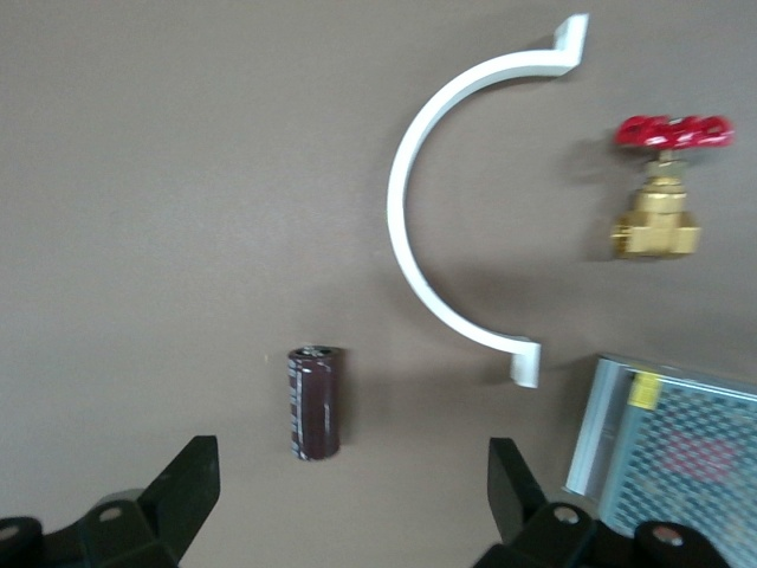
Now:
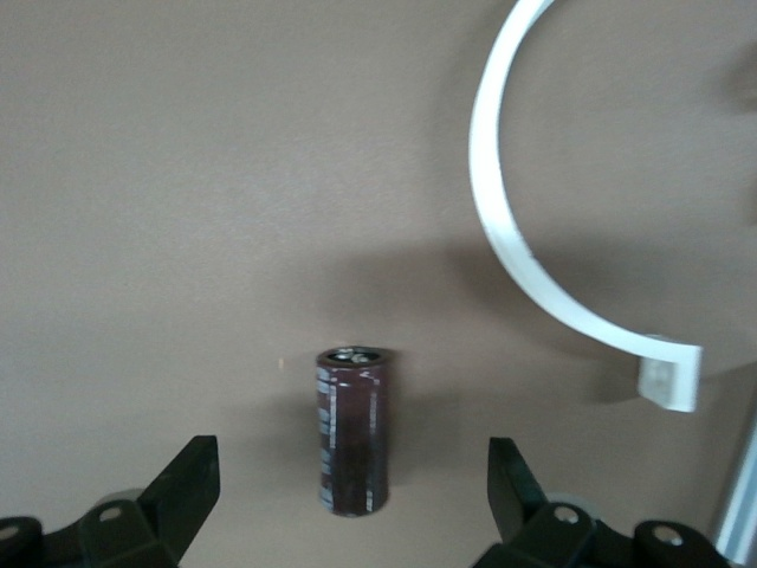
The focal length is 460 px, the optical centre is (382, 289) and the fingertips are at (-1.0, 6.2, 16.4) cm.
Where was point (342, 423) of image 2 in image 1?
[305, 397]
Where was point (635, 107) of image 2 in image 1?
[502, 182]
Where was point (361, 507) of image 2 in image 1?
[320, 453]
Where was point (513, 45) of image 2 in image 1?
[415, 144]
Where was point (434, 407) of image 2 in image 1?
[371, 387]
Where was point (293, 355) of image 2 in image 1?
[274, 352]
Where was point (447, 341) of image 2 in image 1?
[379, 342]
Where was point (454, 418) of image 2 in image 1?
[385, 394]
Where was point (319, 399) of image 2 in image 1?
[290, 381]
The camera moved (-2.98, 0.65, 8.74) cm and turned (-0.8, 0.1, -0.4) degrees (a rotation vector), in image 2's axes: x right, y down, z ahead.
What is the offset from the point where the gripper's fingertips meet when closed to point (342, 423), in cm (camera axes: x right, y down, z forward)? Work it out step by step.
Same point in image 1: (305, 397)
Lens distortion: small
With the camera's turn undone = (305, 397) rotated by (0.8, -0.1, 0.4) degrees = (304, 390)
Shift in x = 304 - 342 = -38 px
Pixels from centre = 304 - 382 = -78 px
Depth = (focal length * move right - pixels from centre * move ahead) / shift = (460 * (-2.98) - (-78) * 8.74) / (-38) = (-1370.8 - (-681.72)) / (-38) = -689.08 / (-38) = 18.1 cm
Right of the camera = (x - centre x) * depth / focal length = (342 - 382) * 18.1 / 460 = -1.6 cm
Down from the camera = (y - centre y) * depth / focal length = (423 - 289) * 18.1 / 460 = 5.3 cm
Offset = (right, down, depth) - fingertips = (-1.6, 5.3, 18.1) - (-1.0, 6.2, 16.4) = (-0.6, -0.9, 1.7) cm
Would the fingertips close on that exact spot? no
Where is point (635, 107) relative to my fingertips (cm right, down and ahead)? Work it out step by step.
Same point in image 1: (502, 182)
Lens distortion: small
With the camera's turn undone = (502, 182) rotated by (0.8, -0.1, 0.4) degrees = (502, 176)
Shift in x = 502 - 635 = -133 px
Pixels from centre = 502 - 382 = 120 px
Depth = (focal length * move right - pixels from centre * move ahead) / shift = (460 * (-2.98) - 120 * 8.74) / (-133) = (-1370.8 - 1048.8) / (-133) = -2419.6 / (-133) = 18.2 cm
Right of the camera: about 10.2 cm
Down from the camera: about -7.3 cm
Offset = (right, down, depth) - fingertips = (10.2, -7.3, 18.2) - (-1.0, 6.2, 16.4) = (11.2, -13.5, 1.8) cm
Would the fingertips close on that exact spot? no
